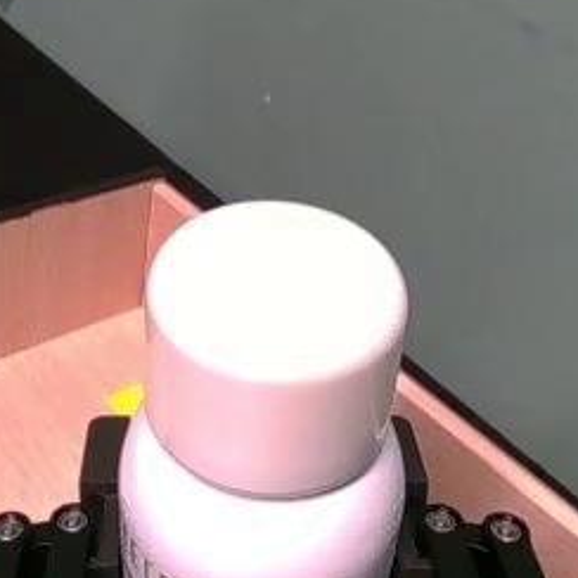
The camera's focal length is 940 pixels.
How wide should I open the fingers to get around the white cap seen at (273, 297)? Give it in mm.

32 mm.

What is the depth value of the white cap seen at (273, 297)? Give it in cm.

12.0 cm.

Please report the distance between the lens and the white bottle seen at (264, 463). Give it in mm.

116 mm.

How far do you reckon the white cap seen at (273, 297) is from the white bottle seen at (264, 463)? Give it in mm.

21 mm.

